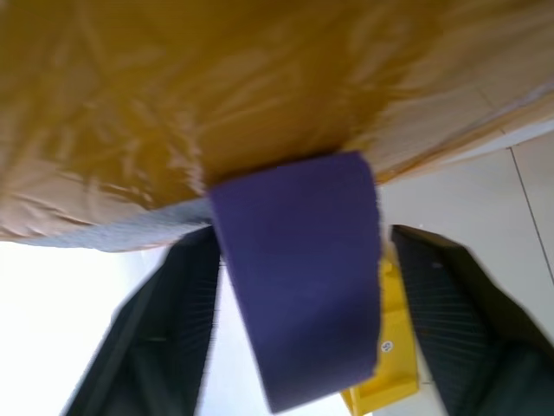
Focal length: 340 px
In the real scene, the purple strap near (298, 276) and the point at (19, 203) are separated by 0.063 m, point to point.
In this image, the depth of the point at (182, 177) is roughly 0.072 m.
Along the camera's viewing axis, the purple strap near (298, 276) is 0.075 m out.
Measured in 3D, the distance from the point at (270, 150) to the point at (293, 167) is 0.006 m.
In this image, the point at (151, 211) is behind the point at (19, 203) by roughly 0.021 m.
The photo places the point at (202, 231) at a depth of 0.094 m.
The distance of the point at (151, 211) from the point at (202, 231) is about 0.016 m.
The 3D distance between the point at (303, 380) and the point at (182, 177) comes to 0.059 m.
